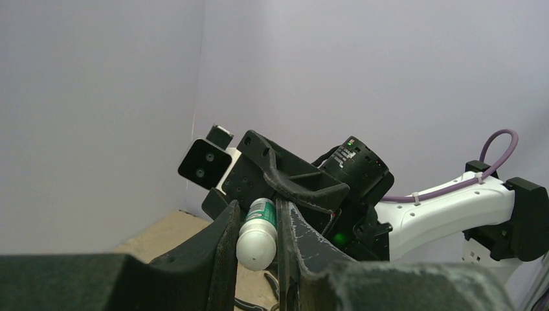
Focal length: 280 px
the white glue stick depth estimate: 12.4 cm
